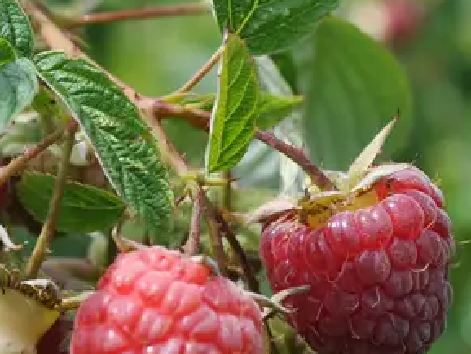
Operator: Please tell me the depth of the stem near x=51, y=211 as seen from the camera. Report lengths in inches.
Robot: 8.5 inches
